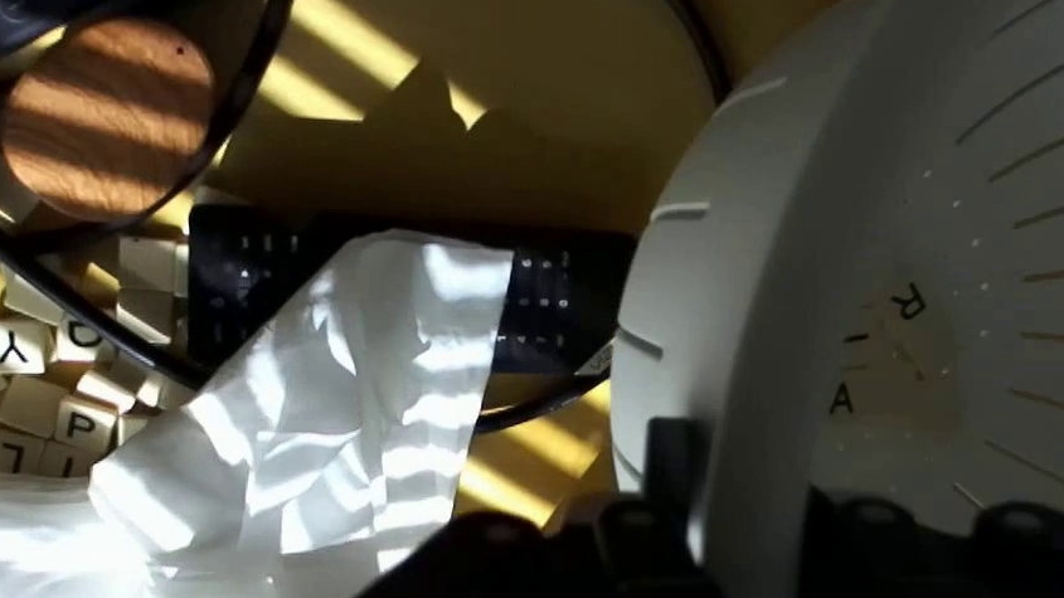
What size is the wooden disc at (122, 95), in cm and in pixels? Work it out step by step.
True span ≈ 6.8 cm
Endpoints: (46, 200), (172, 29)
Apparent span = √((172 - 46)² + (200 - 29)²) = 212 px
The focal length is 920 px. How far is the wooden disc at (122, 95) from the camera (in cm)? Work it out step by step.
Distance from the camera = focal length × true span / apparent span = 920 × 6.8 / 212 = 29.5 cm
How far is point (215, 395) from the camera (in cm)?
29.2
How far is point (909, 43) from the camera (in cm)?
12.2
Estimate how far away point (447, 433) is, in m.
0.344
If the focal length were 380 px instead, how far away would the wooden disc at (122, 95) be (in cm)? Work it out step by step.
Distance from the camera = focal length × true span / apparent span = 380 × 6.8 / 212 = 12.2 cm
